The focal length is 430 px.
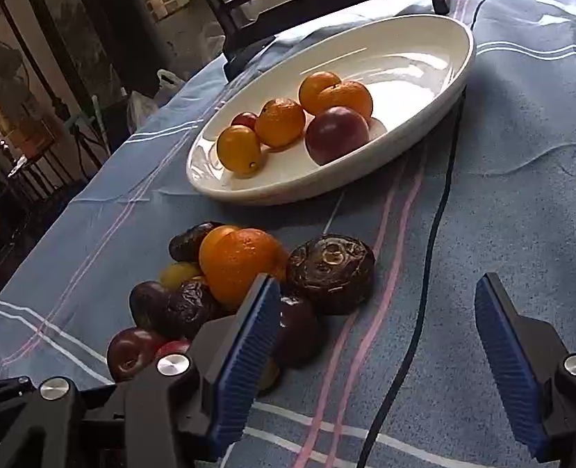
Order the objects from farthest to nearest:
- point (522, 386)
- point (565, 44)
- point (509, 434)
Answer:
point (565, 44)
point (509, 434)
point (522, 386)

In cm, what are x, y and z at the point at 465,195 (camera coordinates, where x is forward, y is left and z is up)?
(21.1, -9.3, 1.9)

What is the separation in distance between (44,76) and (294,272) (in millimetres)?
2369

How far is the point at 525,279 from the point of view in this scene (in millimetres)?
153

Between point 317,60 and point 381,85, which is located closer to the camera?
point 381,85

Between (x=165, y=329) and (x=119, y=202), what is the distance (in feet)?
0.97

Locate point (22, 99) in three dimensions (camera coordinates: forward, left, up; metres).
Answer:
(2.210, 1.708, 0.737)

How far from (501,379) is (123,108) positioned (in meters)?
1.91

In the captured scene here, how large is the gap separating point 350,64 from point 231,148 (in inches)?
6.23

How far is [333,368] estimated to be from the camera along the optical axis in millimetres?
179

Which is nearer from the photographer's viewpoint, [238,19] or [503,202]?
[503,202]

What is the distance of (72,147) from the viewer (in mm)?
2400

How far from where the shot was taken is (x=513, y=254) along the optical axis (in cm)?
16.4

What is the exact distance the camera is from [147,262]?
0.34m

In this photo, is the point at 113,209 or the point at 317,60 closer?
the point at 317,60

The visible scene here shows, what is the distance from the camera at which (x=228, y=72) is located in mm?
638

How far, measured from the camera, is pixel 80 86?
1.85 m

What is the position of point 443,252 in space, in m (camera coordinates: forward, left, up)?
(0.190, -0.072, -0.010)

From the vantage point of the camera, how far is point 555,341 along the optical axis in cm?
7.9

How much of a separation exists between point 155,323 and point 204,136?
0.691 ft

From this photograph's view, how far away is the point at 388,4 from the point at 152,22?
54.82 inches

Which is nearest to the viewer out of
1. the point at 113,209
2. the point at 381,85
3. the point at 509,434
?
the point at 509,434

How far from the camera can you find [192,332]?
0.657 feet
